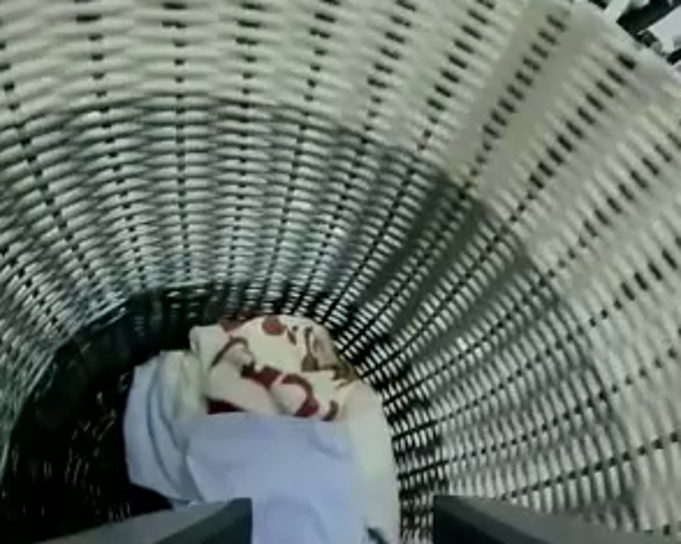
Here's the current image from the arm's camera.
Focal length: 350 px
the surface at [376, 246] → the surface at [156, 63] length: 198 mm
3D dist the surface at [367, 311] to the surface at [232, 144]: 180 mm
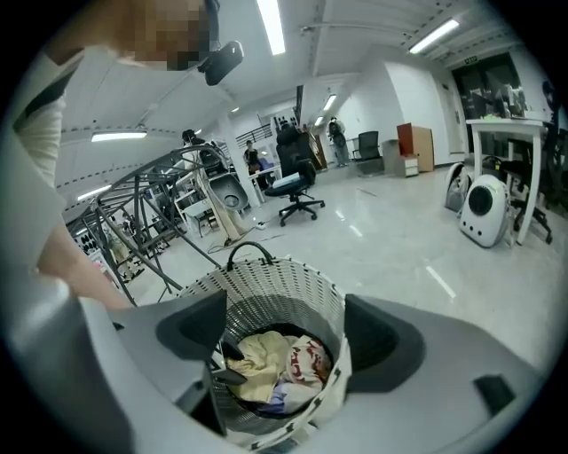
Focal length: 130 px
the basket at pixel [284, 293] → the surface at [346, 196] length: 1893 mm
3D dist the surface at [269, 235] to the surface at [215, 120]: 3503 mm
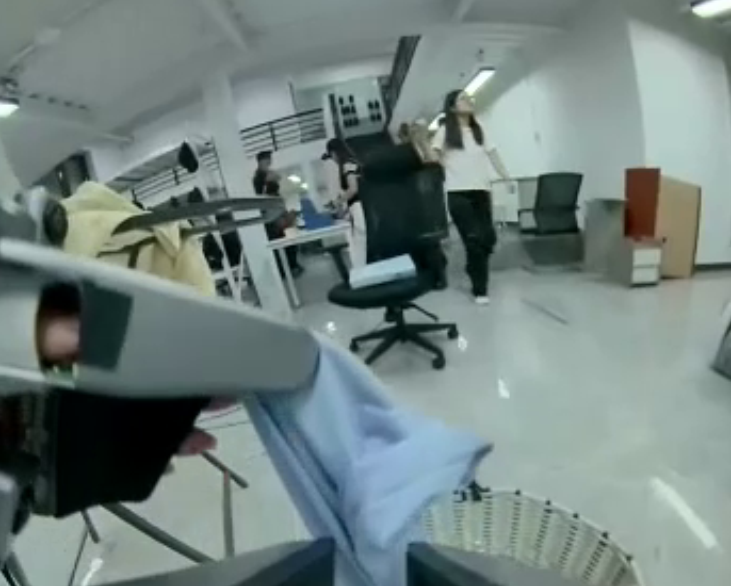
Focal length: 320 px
the surface at [665, 518] → the surface at [570, 150] length: 4052 mm
3D dist the surface at [663, 290] to the surface at [540, 209]: 1343 mm
